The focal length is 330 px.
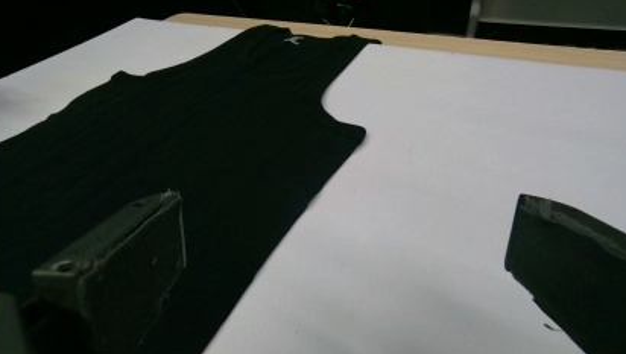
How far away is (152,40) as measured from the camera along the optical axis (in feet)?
1.795

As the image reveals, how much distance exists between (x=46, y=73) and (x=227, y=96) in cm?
34.9

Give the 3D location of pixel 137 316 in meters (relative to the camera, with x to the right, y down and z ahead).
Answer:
(-0.036, 0.028, 0.067)

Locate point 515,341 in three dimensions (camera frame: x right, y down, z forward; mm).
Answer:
(97, 79, 158)

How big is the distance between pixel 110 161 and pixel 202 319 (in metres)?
0.201

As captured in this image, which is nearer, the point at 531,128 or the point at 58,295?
the point at 58,295

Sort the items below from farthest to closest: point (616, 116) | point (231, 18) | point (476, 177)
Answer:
1. point (231, 18)
2. point (616, 116)
3. point (476, 177)

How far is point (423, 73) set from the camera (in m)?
0.353

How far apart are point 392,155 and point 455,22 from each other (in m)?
1.625

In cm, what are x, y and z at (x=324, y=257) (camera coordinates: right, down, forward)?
(0.7, 5.0, 20.5)

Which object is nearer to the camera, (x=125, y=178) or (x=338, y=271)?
(x=338, y=271)

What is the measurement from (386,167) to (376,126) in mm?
55

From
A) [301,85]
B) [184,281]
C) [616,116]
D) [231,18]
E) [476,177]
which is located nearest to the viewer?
[184,281]

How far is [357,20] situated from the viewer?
5.340 feet

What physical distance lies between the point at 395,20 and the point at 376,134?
1494 mm

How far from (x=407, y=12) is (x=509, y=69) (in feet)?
4.450

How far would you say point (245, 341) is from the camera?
17.4 centimetres

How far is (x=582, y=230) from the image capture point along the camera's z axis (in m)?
0.068

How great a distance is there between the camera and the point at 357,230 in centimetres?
21.7

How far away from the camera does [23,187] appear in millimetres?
297

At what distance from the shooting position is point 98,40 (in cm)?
58.9

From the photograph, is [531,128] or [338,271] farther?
[531,128]

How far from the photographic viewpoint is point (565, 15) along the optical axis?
1.299 meters
